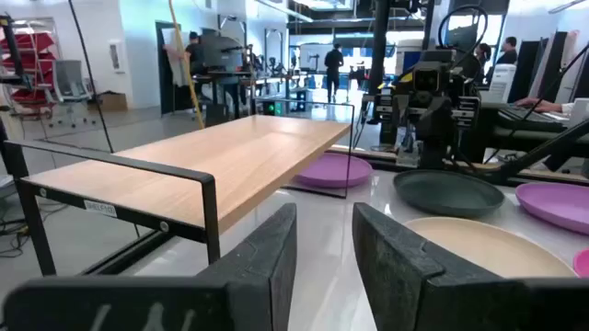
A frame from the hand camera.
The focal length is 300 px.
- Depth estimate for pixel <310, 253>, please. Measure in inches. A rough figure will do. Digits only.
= 16
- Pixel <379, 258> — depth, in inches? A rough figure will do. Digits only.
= 3
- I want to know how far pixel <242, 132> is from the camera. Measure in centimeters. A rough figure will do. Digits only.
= 46
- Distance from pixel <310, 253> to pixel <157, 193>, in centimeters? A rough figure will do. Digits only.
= 24
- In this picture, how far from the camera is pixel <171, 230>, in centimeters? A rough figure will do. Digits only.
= 20
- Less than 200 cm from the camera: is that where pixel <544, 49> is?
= nope
